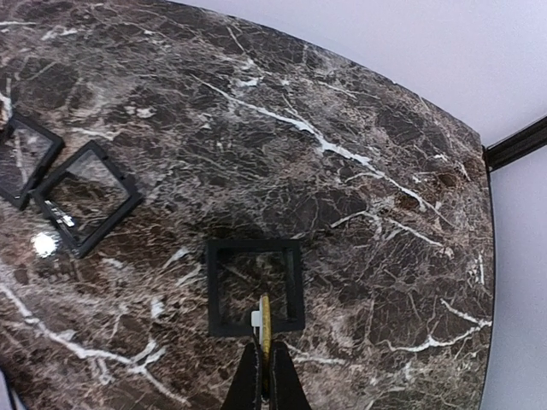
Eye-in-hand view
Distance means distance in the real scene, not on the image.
[request] What is the Euclidean distance between the spot at column 433, row 366 and the spot at column 385, row 169? Don't use digits.
[reply] Twenty-two centimetres.
[request] how far behind the spot at column 360, row 330, depth-wise, is the spot at column 385, row 169? Don't use digits.
[reply] Six centimetres.
[request] How far away from the viewer does the spot at column 433, row 366 sit? Don't use digits.
[reply] Twenty-four centimetres.
[request] Range to the spot at column 326, row 358? Don't use digits.
[reply] Twenty-two centimetres.
[request] How far into the scene is the spot at column 261, row 91, counting from the camera? Don't use digits.
[reply] Twenty-seven centimetres.
[request] Along the viewing direction, how far away is the spot at column 427, row 198? Don't use digits.
[reply] Thirty centimetres.
[request] The spot at column 107, row 38 — depth? Don't use digits.
[reply] Twenty-five centimetres.
